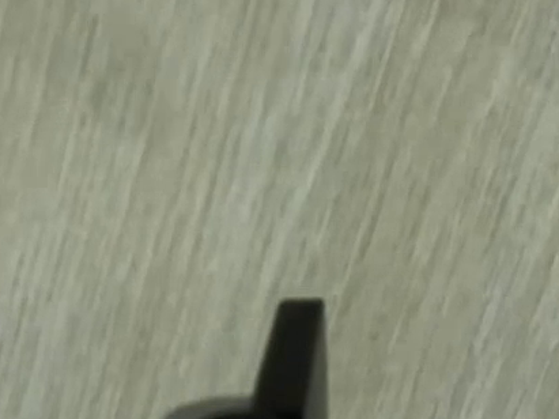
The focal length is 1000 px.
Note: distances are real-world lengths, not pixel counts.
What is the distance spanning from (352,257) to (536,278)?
0.04 metres

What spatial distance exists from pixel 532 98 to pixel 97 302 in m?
0.10

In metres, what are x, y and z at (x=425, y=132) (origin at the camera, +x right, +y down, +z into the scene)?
(0.028, -0.015, 0.192)

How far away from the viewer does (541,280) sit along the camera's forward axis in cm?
19.7

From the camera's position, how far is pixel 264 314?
20.5 cm

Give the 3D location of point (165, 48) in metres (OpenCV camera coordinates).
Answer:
(-0.021, -0.031, 0.194)

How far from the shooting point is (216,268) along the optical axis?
0.669 ft

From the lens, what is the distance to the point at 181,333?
8.21 inches

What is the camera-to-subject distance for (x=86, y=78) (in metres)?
0.20

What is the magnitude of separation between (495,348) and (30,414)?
0.10 m

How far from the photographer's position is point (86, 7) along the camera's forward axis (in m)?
0.19

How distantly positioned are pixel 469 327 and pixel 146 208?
6.9 cm

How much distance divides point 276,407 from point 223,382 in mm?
85

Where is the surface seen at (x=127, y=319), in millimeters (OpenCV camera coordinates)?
(-30, 22, 209)

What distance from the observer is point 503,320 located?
0.656 ft

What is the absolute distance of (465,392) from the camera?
0.672 ft

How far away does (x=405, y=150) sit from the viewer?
0.19 metres
